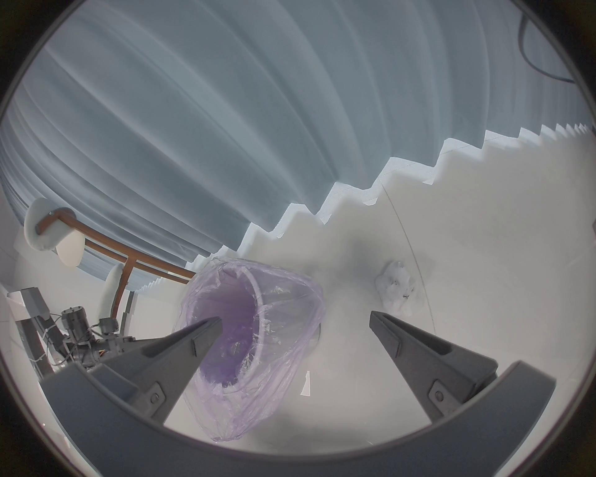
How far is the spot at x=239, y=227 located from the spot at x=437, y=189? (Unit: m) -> 0.694 m
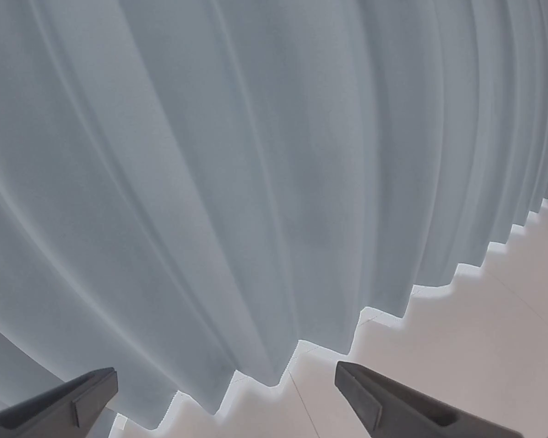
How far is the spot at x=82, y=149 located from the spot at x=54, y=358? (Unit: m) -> 0.364 m
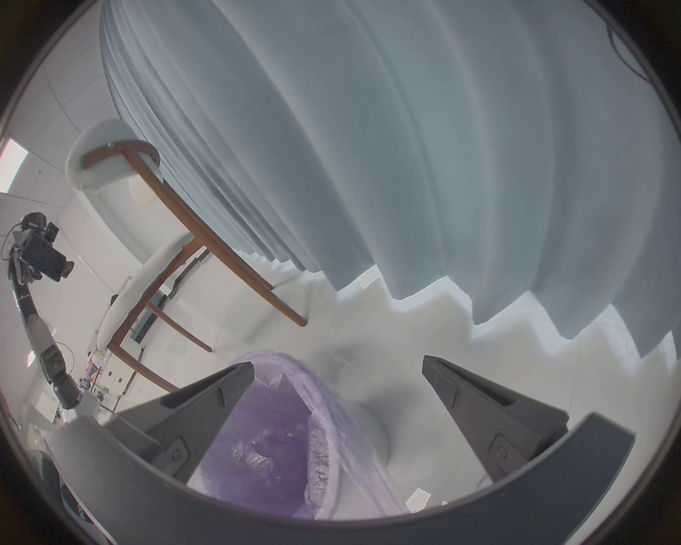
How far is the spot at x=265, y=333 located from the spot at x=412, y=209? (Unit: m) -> 0.624 m
